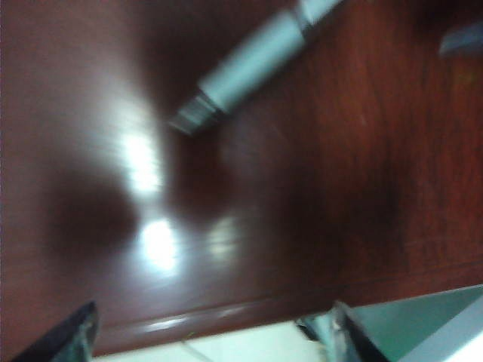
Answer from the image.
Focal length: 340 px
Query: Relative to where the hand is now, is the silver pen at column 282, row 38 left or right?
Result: right
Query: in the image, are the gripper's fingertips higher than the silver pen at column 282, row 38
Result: no
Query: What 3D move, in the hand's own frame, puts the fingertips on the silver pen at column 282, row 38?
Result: right: 0.021 m, up: 0.064 m and forward: 0.073 m
